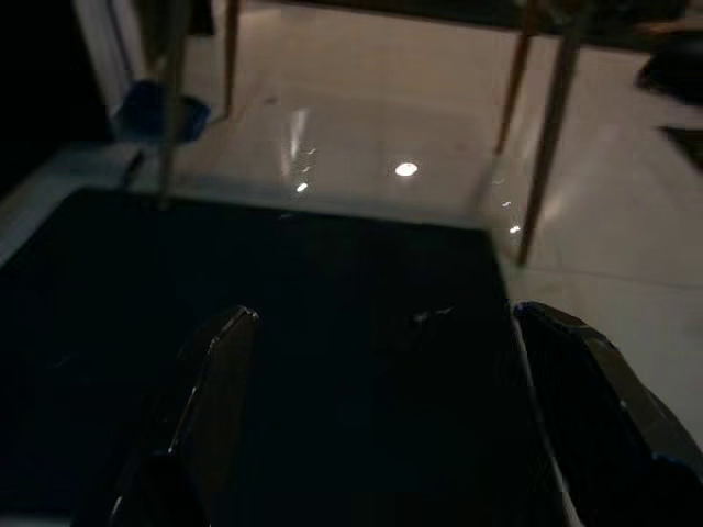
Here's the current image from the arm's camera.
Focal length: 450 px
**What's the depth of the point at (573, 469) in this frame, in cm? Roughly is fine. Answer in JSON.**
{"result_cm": 8}

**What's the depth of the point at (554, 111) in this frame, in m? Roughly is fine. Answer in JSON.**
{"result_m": 1.01}

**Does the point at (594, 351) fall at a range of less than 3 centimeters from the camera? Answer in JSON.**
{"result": false}

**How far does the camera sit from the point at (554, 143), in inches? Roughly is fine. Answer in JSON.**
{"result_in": 41}

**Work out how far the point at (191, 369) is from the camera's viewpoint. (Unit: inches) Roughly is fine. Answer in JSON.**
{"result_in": 3}

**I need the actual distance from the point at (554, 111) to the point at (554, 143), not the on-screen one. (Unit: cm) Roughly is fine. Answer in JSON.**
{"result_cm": 7}

